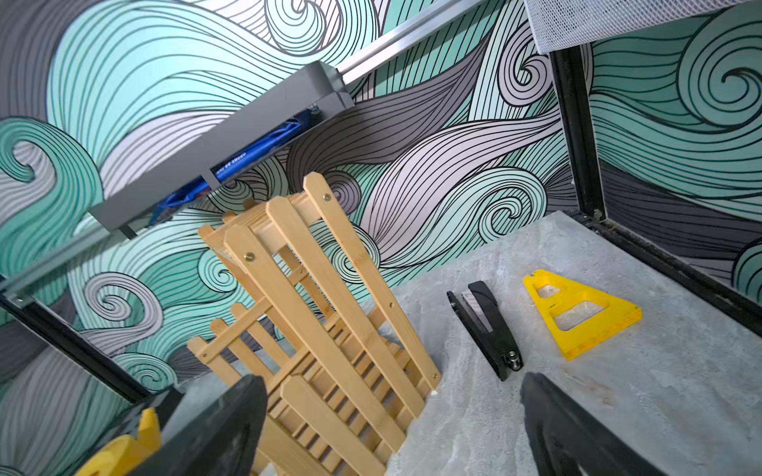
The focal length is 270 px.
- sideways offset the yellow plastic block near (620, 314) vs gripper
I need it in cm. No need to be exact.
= right: 25
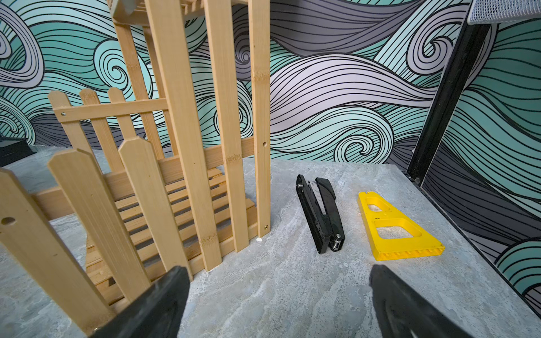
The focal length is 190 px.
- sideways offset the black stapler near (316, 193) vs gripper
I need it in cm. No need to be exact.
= right: 7
